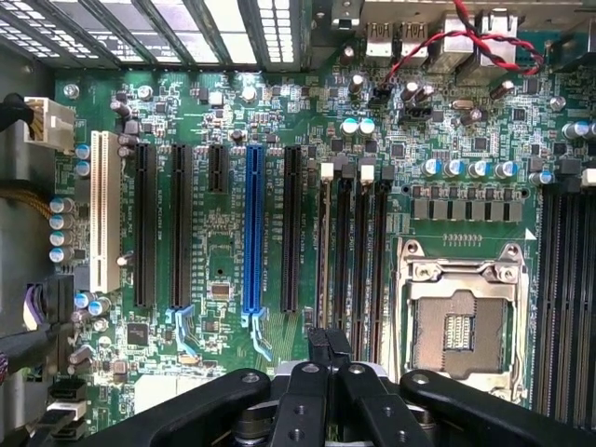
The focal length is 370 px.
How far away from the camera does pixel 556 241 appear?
202 millimetres

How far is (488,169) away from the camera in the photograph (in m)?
0.199

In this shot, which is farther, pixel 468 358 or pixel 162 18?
pixel 468 358

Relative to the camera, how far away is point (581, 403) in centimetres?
20.5

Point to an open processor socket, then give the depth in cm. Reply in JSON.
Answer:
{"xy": [461, 321], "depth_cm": 20.5}

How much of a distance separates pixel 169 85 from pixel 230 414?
179mm

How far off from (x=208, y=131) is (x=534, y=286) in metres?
0.204

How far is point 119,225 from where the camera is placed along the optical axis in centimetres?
20.7

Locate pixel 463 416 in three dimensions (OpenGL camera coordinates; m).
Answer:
(0.041, -0.047, -0.090)

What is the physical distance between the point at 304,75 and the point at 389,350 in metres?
0.162

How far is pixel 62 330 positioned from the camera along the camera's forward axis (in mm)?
200

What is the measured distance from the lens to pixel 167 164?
0.207m

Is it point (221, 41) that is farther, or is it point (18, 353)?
point (221, 41)

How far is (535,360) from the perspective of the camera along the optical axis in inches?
8.15

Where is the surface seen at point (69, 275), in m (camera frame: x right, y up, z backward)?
(-0.131, -0.027, -0.208)

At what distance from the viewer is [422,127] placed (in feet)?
0.669

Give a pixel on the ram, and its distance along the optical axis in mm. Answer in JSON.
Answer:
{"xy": [323, 251], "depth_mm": 206}

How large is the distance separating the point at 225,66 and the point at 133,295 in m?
0.136

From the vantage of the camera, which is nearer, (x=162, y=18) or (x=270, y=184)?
(x=162, y=18)
